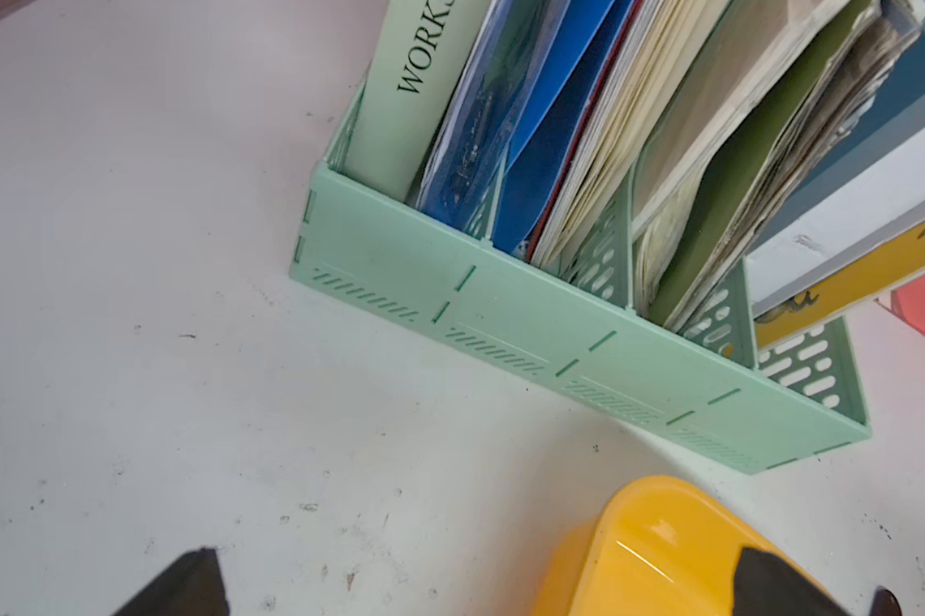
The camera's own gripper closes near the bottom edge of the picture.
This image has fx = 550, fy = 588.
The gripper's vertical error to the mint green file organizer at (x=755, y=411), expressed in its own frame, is 4.5 inches down.
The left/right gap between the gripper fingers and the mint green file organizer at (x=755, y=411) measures 6.3 inches to the right.
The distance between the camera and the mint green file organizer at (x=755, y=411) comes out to 12.1 inches.
